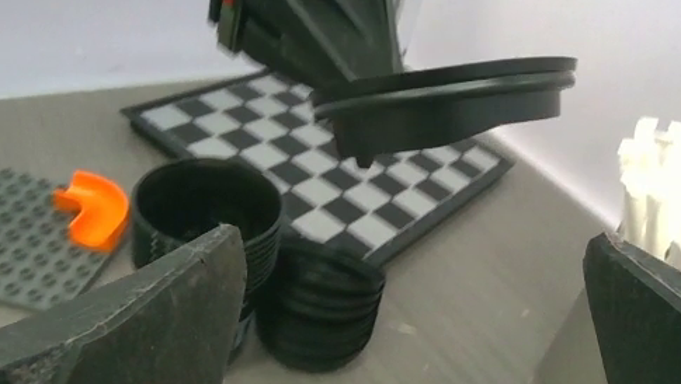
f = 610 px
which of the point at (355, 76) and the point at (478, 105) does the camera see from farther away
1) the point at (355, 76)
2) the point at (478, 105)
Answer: 1) the point at (355, 76)
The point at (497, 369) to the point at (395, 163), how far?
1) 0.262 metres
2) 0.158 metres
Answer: 1) 0.262 metres
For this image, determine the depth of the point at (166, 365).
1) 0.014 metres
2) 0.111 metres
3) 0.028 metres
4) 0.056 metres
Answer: 2) 0.111 metres
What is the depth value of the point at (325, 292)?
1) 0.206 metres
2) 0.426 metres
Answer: 2) 0.426 metres
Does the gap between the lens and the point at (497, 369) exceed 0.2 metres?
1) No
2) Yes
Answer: 2) Yes
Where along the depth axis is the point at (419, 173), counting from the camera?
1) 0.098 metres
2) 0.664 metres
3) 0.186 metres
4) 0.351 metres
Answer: 2) 0.664 metres
